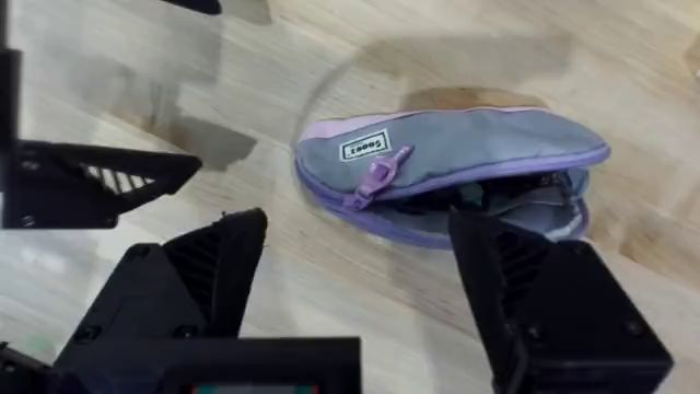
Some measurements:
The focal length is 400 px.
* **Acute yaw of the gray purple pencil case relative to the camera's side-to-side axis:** 5°
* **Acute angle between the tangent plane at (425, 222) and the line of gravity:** 24°
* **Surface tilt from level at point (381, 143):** 47°
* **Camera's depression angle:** 75°
